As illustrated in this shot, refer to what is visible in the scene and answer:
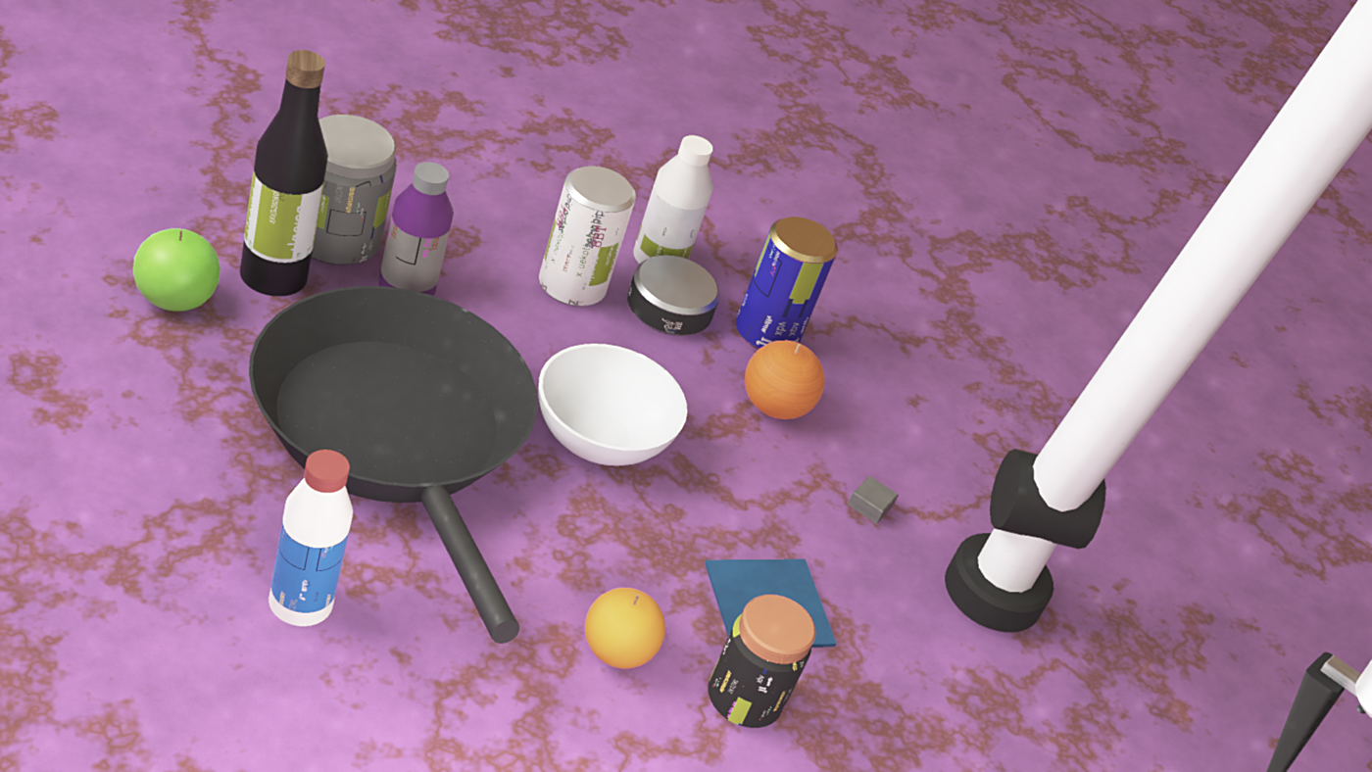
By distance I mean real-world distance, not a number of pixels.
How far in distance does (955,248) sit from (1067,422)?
567 mm

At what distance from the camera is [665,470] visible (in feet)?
5.175

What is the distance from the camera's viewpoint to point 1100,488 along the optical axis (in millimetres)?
1470

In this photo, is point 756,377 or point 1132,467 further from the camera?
point 1132,467

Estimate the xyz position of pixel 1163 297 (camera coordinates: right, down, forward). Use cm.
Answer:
(33.9, -6.3, 128.4)

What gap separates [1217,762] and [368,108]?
3.388 feet

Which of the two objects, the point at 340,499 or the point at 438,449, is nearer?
the point at 340,499

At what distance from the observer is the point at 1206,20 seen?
253.9cm

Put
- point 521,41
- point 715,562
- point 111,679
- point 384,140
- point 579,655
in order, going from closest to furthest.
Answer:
point 111,679
point 579,655
point 715,562
point 384,140
point 521,41

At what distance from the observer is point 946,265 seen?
6.311 feet

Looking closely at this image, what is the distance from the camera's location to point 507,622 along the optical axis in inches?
51.51

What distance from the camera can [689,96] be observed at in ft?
6.664

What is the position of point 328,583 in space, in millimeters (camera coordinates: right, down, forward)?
(-262, 145, 1328)

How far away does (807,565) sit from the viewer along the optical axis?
5.027ft

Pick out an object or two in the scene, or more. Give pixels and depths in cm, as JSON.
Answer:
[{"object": "can", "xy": [786, 282], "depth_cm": 167.4}]

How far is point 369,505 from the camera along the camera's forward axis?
1456 millimetres

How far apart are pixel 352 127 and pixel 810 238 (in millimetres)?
430

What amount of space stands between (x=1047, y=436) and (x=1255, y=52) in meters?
1.008
